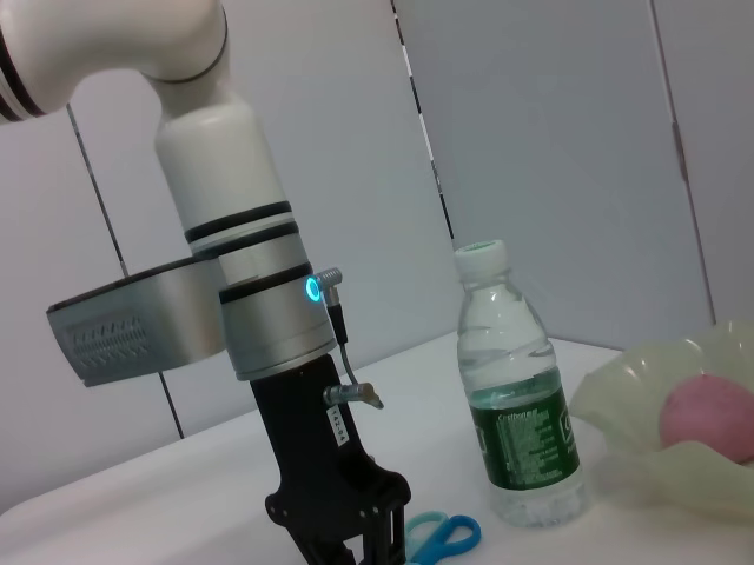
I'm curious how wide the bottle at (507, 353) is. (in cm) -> 6
